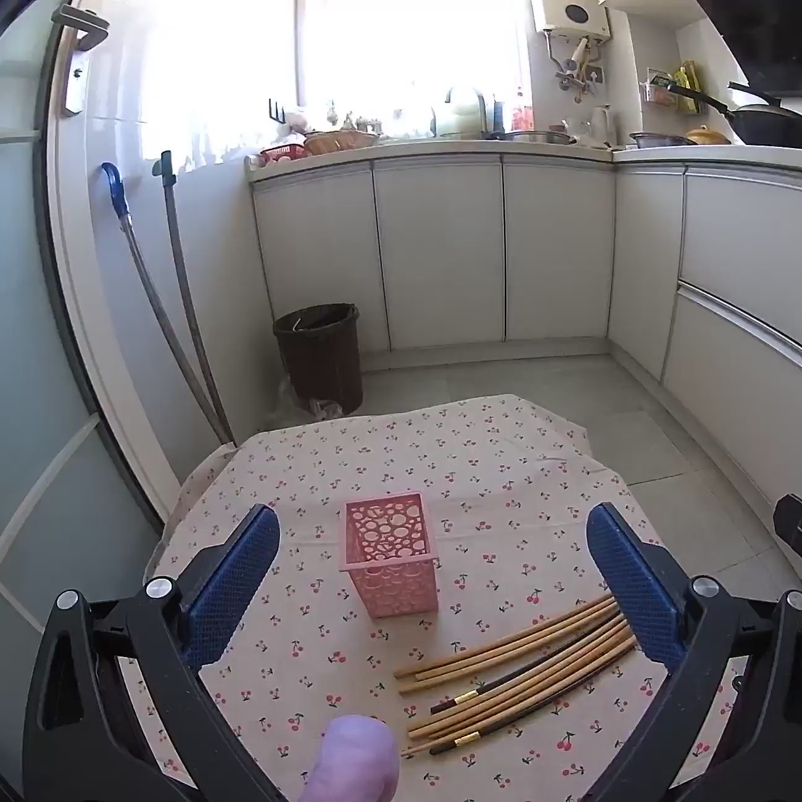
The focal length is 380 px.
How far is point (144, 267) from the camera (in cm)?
46.0
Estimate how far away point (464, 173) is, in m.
1.014
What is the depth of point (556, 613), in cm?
30.8
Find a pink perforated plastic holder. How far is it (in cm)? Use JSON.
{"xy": [385, 580], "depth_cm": 28.2}
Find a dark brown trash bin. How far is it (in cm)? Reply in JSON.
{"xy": [316, 338], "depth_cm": 96.6}
